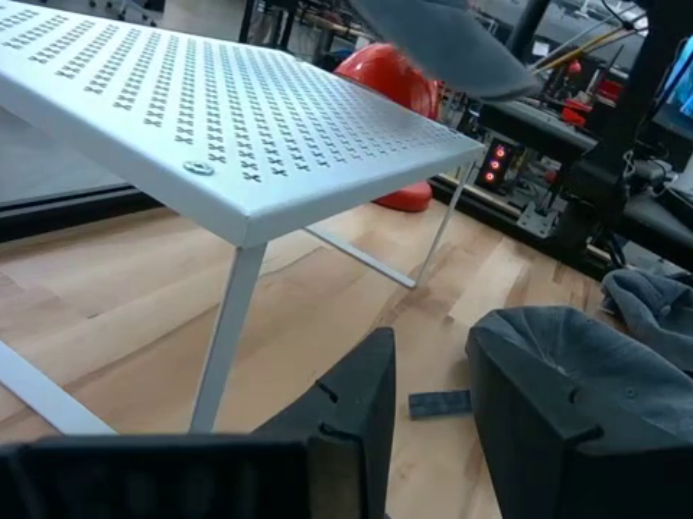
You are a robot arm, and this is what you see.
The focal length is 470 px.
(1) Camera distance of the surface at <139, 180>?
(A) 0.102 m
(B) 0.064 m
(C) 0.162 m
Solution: (C) 0.162 m
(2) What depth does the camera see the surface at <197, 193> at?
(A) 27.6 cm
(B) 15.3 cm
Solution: (B) 15.3 cm
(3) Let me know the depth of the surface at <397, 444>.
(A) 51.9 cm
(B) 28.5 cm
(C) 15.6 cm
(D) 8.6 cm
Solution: (B) 28.5 cm
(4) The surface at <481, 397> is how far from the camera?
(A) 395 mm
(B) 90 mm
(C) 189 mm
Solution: (B) 90 mm
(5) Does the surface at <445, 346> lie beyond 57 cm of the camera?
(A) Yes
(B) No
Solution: (B) No
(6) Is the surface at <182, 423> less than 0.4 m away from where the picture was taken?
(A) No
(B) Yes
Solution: (B) Yes
